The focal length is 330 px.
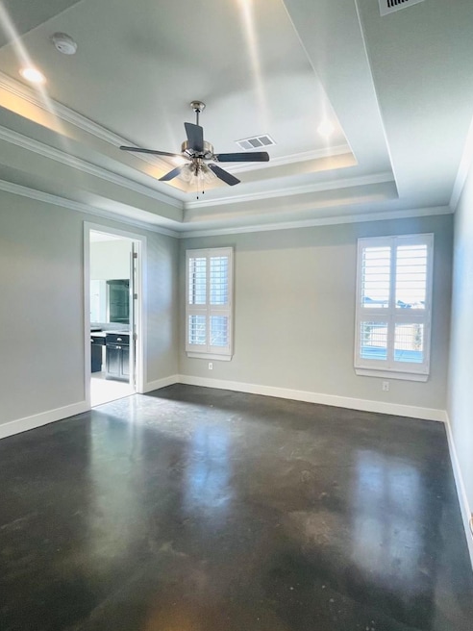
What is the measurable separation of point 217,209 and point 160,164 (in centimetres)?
115

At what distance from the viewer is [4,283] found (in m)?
3.72

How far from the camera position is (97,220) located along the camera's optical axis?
462cm

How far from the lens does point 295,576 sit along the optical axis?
1780mm

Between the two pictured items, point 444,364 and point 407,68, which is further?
point 444,364

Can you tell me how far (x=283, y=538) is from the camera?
6.81 ft

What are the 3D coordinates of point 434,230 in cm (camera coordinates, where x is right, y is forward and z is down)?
(244, 396, -105)

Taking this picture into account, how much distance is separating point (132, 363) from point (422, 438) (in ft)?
13.9

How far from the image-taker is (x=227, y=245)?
5.52m

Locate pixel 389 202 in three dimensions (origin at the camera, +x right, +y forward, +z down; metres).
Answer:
(1.81, 3.81, -1.32)

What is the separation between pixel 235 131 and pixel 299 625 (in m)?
3.66

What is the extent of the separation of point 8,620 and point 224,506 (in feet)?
4.15

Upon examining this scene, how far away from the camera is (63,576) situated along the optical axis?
6.12ft

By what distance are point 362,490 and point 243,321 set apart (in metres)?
3.23

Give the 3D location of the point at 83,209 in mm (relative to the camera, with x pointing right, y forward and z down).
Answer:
(-1913, 4393, -1341)

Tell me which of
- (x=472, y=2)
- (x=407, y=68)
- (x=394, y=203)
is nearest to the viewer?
(x=472, y=2)

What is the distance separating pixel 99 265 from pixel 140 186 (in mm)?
3799

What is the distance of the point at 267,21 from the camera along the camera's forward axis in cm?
195

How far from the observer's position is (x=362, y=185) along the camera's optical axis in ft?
12.6

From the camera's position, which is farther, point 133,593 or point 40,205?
point 40,205

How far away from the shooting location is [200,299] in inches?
231

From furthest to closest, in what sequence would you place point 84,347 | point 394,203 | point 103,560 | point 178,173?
1. point 84,347
2. point 394,203
3. point 178,173
4. point 103,560
